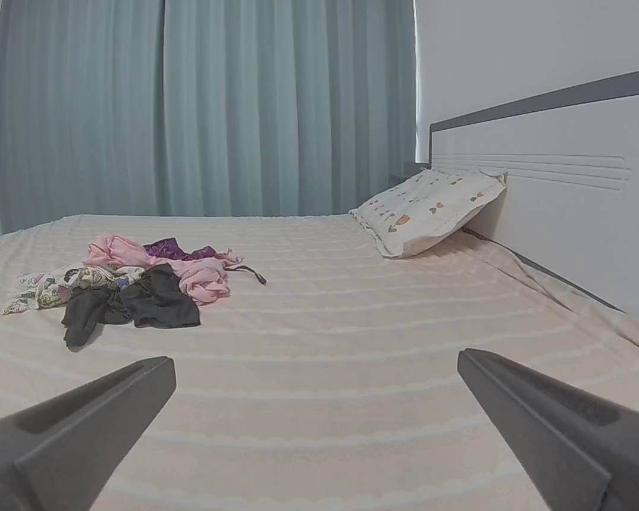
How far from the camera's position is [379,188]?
1877mm

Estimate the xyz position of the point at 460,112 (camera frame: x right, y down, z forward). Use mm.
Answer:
(579, -559, 1100)

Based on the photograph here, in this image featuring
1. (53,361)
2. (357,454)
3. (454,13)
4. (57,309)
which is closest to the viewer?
(357,454)

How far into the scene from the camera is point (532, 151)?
67.8 centimetres

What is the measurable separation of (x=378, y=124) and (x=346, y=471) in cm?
179.4

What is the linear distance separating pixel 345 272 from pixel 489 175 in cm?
54.6

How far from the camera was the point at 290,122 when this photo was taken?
1699mm

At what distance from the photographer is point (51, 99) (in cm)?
158.3

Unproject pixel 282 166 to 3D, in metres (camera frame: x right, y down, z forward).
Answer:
(-0.219, -0.525, 1.783)

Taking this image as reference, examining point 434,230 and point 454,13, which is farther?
point 454,13

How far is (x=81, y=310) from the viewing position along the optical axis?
0.489 metres

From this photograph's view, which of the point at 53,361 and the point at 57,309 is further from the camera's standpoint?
the point at 57,309

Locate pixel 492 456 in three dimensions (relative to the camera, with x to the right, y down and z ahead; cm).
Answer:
(17.8, 21.4, 27.4)

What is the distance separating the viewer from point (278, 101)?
5.442 feet

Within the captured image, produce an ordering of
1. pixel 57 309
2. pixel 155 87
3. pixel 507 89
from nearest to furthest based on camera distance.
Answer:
pixel 57 309, pixel 507 89, pixel 155 87

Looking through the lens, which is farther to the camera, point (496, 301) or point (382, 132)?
point (382, 132)

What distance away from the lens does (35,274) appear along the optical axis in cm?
57.1

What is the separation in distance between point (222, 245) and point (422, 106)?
1.320 meters

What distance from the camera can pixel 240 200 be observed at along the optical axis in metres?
1.842

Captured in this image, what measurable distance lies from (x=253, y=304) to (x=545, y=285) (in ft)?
2.137

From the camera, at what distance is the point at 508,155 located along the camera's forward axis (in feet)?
2.568

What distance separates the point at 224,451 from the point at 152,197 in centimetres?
186.2

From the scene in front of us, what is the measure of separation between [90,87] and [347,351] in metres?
2.311
